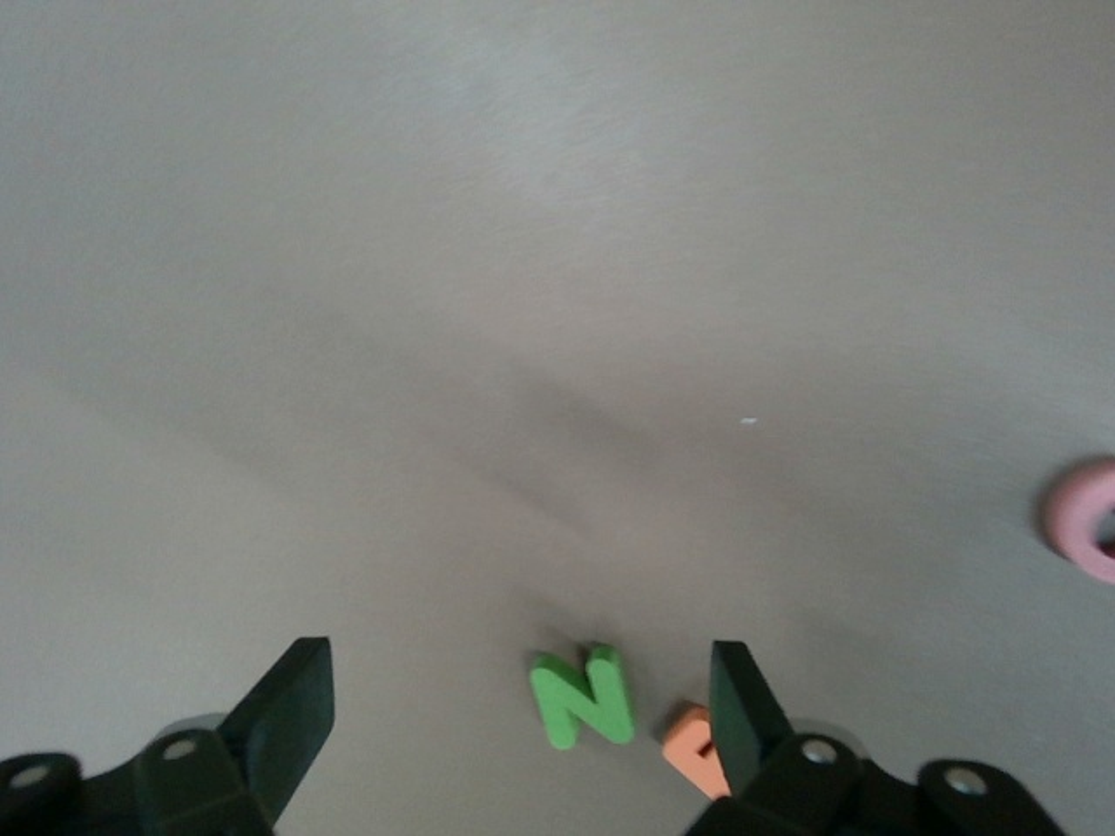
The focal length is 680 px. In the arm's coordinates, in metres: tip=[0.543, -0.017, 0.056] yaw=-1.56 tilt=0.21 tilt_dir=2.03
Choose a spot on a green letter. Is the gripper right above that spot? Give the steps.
Green letter: pixel (594, 697)
Going straight down, the gripper lands at: (568, 577)
Offset right in the picture ≈ 0.010 m
Offset up in the picture ≈ -0.041 m
Picture right, in the arm's axes = (cos(yaw), sin(yaw)) = (cos(-1.56), sin(-1.56)) = (0.011, -1.000)
Picture up, in the arm's axes = (-sin(yaw), cos(yaw)) = (1.000, 0.011)
Move = offset right × picture right + offset up × picture up = 0.010 × (0.011, -1.000) + (-0.041) × (1.000, 0.011) = (-0.041, -0.010) m
Goal = tip + move = (0.543, -0.017) + (-0.041, -0.010) = (0.502, -0.027) m
Distance to move = √((-0.041)² + (-0.010)²) = 0.042 m
Lined up (within 0.02 m)? 0.042 ≥ 0.02, so no
